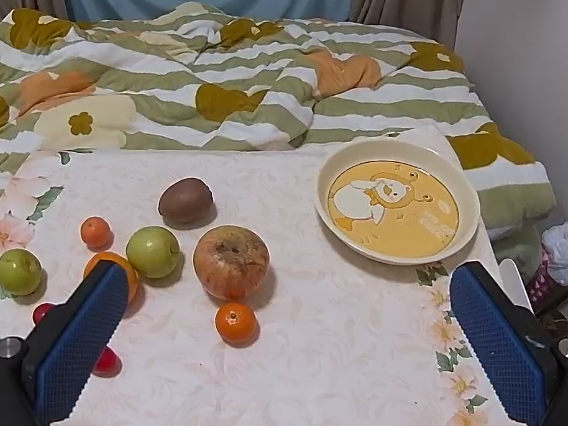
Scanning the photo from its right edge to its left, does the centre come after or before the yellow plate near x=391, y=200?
After.
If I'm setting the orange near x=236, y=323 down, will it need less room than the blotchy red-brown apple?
Yes.
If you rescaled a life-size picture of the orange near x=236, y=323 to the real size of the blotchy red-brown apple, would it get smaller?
No.
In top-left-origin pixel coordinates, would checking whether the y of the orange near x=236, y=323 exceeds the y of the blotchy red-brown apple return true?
Yes.
